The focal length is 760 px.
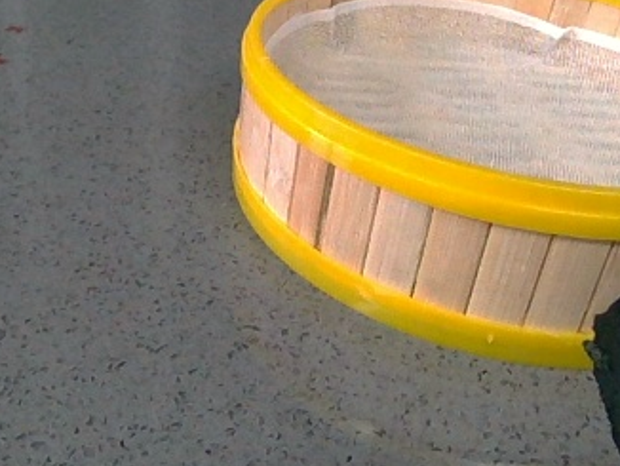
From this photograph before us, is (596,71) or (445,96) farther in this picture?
(596,71)

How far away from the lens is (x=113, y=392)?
0.23 m

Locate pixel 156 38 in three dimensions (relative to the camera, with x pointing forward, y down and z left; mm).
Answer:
(460, -121, 95)

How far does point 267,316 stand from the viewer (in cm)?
26.7

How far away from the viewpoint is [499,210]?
0.762 ft

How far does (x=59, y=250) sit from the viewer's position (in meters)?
0.28

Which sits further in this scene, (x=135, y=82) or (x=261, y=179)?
(x=135, y=82)

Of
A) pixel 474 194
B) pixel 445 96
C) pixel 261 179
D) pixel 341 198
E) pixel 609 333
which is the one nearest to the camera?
pixel 609 333

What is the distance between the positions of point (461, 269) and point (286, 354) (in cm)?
6.2

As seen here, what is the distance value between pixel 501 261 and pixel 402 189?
0.04 metres

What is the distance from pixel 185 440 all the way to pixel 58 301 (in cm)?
7.4

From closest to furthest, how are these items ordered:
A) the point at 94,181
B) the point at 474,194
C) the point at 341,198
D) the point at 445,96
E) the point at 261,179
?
the point at 474,194 < the point at 341,198 < the point at 261,179 < the point at 94,181 < the point at 445,96

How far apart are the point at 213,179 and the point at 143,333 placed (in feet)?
0.33

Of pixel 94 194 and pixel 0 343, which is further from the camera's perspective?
pixel 94 194

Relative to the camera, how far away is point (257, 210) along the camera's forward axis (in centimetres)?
29.8

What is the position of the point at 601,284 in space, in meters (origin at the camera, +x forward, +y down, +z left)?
(0.249, 0.015, -0.088)

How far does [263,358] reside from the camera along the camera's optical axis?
0.25m

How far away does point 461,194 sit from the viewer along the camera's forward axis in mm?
233

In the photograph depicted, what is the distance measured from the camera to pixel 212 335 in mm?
255

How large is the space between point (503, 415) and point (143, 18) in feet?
1.16

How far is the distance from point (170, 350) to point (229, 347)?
19 millimetres

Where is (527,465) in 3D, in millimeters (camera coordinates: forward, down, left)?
(232, 66, -61)

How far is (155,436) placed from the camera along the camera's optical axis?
0.22 m
